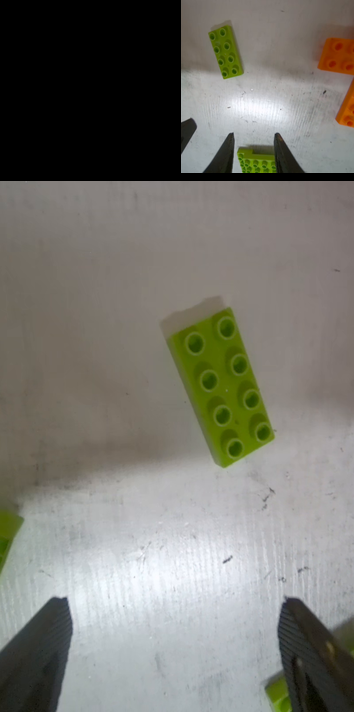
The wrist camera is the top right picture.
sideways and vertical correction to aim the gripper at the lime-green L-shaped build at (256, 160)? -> Go 0.2 cm right and 10.7 cm down.
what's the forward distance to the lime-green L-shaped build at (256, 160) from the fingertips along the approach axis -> Roughly 3.8 cm ahead of the tips.
